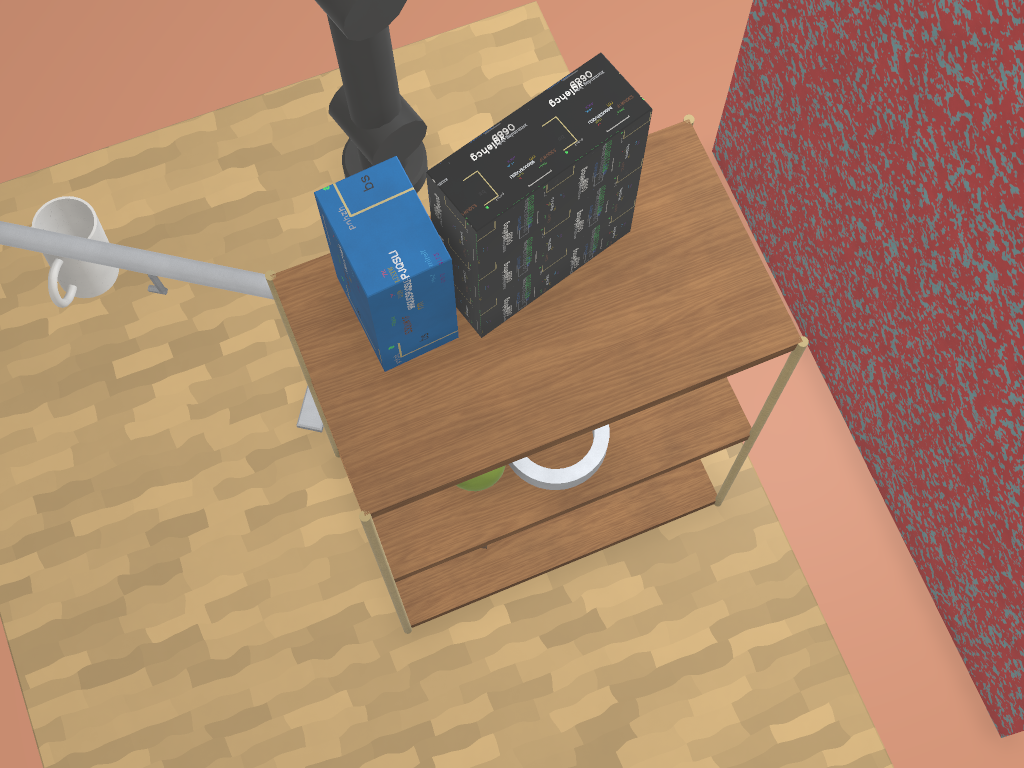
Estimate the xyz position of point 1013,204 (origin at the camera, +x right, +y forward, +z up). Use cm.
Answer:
(56.0, 165.4, 20.0)

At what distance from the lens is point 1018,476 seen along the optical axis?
1894 millimetres

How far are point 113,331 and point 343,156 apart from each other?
0.350m

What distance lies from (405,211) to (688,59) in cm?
171.4

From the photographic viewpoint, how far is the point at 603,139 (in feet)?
3.432

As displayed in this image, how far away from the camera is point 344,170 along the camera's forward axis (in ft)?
5.965

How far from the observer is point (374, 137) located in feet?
5.549

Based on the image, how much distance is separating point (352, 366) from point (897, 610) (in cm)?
141.5

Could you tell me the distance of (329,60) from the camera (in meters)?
2.680

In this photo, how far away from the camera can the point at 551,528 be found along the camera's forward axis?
5.540ft

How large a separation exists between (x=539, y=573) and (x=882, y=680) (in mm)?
882

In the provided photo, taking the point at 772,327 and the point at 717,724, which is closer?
the point at 772,327

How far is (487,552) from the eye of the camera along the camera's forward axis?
1679mm

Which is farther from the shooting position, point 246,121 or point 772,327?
point 246,121

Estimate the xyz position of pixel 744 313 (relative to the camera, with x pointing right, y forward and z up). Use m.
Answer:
(0.192, 1.226, 0.058)

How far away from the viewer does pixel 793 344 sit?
1.217m

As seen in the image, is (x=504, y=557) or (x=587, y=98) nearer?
(x=587, y=98)

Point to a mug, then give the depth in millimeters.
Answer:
(69,269), 1626 millimeters
